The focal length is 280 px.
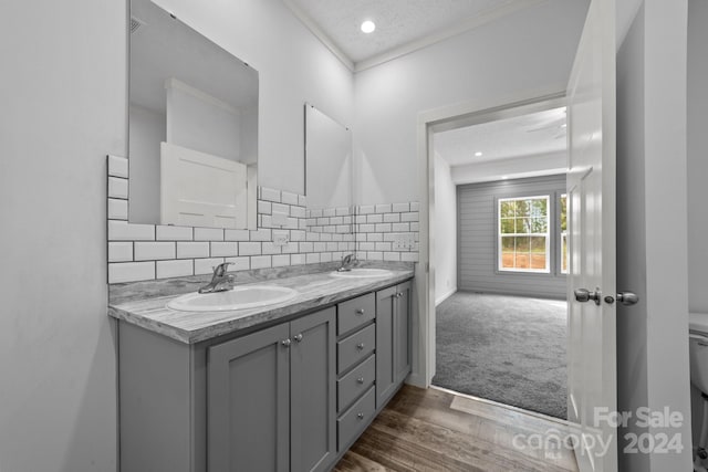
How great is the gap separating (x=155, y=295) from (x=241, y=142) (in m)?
0.93

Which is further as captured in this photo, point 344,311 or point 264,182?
point 264,182

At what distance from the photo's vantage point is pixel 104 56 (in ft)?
3.63

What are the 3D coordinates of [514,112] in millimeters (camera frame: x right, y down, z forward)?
(1170, -901, 2053)

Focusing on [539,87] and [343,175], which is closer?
[539,87]

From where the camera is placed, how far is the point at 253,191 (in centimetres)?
169

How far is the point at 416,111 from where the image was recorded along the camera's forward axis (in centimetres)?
233

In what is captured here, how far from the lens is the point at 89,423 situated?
103 centimetres

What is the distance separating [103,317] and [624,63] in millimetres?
2276

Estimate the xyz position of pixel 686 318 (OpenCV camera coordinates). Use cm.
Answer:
(102, 25, 86)

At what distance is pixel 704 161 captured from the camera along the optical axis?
117 cm

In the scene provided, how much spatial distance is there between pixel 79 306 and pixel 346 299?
1039mm

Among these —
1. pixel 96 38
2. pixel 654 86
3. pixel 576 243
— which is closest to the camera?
pixel 654 86

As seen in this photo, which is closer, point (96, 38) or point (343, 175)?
point (96, 38)

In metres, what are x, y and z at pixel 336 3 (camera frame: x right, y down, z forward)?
(-0.12, -1.62, 1.97)

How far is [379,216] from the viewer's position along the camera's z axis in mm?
2467

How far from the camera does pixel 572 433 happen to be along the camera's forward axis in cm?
156

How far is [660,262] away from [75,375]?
2007mm

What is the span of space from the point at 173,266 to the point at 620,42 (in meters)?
2.17

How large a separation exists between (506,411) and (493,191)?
5.10 meters

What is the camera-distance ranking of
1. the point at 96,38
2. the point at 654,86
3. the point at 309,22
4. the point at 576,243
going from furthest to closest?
the point at 309,22
the point at 576,243
the point at 96,38
the point at 654,86

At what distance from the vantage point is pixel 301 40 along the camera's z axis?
6.84 feet

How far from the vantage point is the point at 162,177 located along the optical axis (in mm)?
1273
